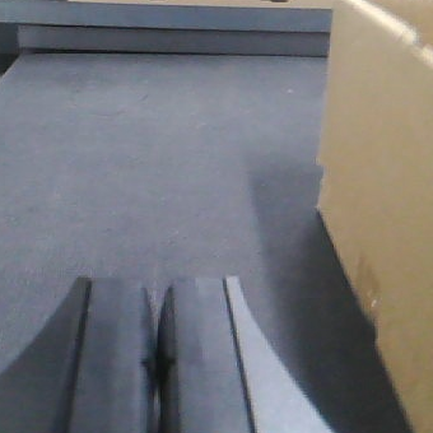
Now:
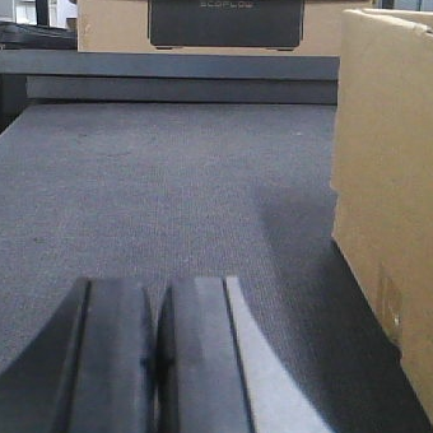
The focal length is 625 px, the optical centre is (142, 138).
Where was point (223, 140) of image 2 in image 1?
[215, 98]
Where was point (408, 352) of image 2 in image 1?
[382, 335]
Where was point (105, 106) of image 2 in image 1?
[97, 57]
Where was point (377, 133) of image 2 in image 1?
[364, 124]
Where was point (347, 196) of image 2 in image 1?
[332, 174]
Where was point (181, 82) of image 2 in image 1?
[174, 33]
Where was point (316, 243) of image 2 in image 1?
[302, 214]
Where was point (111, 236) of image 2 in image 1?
[104, 205]
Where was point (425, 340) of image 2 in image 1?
[398, 330]
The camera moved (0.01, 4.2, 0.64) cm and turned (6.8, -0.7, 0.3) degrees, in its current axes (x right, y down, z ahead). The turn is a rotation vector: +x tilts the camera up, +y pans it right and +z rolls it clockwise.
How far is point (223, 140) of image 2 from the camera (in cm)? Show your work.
In image 1: (215, 98)
Lens distortion: small
Without the rotation = (215, 98) rotated by (-6.8, 0.7, -0.3) degrees = (223, 172)
Shift in y = 172 - 140 = 32 px
Pixels from centre = 172 - 138 = 34 px
Depth = (focal length * move down - pixels from centre * move ahead) / shift = (625 * 4.2 - 34 * 0.64) / 32 = (2625 - 21.76) / 32 = 2603.24 / 32 = 81.4 cm
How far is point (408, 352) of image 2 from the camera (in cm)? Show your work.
In image 1: (382, 335)
Lens distortion: small
Without the rotation = (382, 335) rotated by (-6.8, 0.7, -0.3) degrees = (403, 420)
Shift in y = 420 - 352 = 68 px
Pixels from centre = 420 - 138 = 282 px
Depth = (focal length * move down - pixels from centre * move ahead) / shift = (625 * 4.2 - 282 * 0.64) / 68 = (2625 - 180.48) / 68 = 2444.52 / 68 = 35.9 cm
